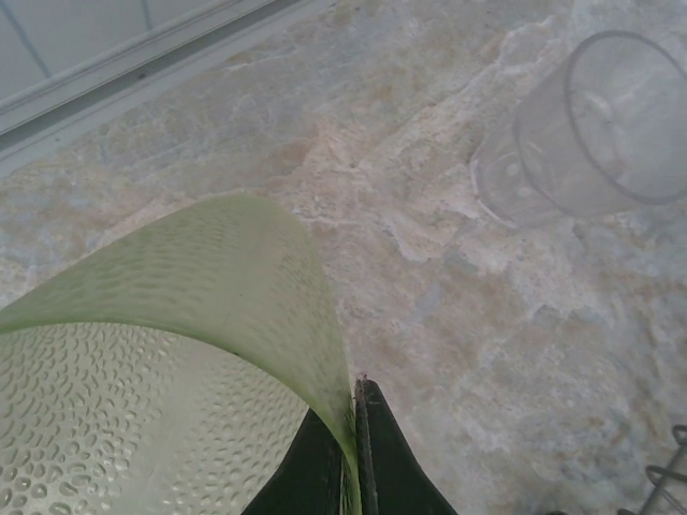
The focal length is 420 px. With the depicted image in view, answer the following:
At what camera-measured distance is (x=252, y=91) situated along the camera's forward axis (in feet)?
0.770

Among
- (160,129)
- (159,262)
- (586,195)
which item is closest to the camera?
(159,262)

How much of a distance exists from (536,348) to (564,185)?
109 mm

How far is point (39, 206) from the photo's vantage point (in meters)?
0.196

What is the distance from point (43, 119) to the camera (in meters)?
0.216

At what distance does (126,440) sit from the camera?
116 mm

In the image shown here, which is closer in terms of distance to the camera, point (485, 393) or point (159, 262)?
point (159, 262)

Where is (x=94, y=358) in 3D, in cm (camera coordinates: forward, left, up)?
(11.6, 6.9, -2.8)

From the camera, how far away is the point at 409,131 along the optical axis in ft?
0.848

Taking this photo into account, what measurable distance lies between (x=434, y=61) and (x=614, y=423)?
259 mm

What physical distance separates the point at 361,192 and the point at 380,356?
0.305 ft

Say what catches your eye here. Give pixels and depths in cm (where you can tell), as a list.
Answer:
- pale green cup (162, 354): 12.6 cm
- clear cup (601, 134)

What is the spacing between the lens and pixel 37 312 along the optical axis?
0.068 meters

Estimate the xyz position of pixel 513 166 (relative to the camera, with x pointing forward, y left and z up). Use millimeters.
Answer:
(228, -93, 51)

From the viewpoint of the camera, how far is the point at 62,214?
198 millimetres

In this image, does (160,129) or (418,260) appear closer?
(160,129)

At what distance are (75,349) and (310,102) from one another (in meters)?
0.182

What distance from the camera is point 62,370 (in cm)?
11.1
